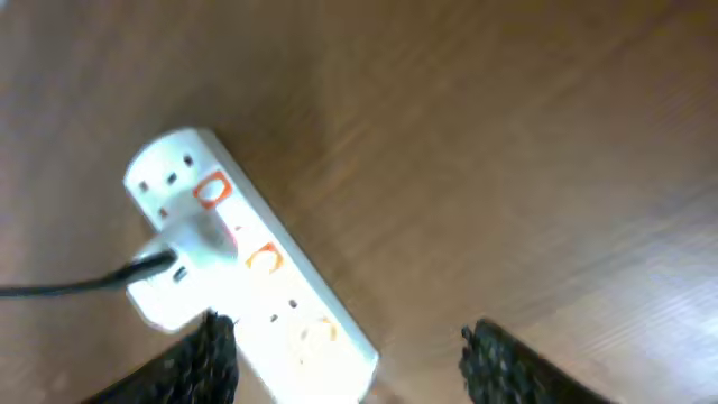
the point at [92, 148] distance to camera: 28.5 cm
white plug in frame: Yes
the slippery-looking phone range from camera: No slippery-looking phone in view
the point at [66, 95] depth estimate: 28.6 cm
